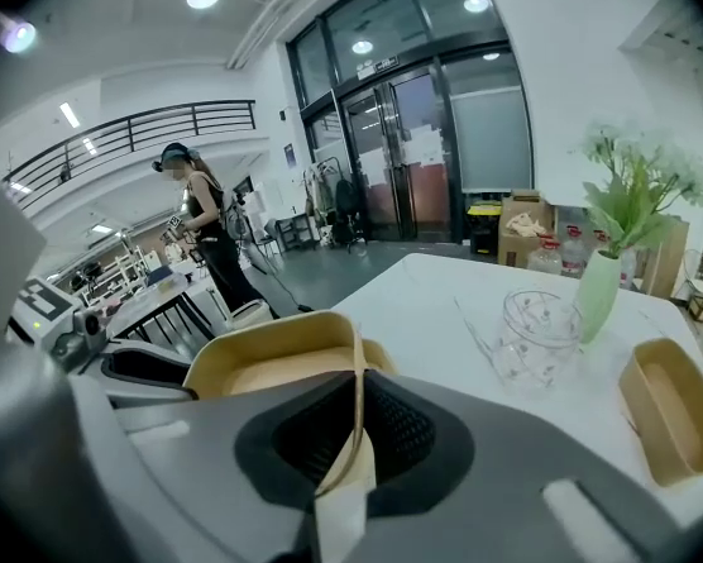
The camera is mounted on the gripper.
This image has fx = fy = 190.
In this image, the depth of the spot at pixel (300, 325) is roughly 0.14 meters.
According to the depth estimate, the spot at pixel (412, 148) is 2.28 meters from the camera.
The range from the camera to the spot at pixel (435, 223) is 2.62 meters.
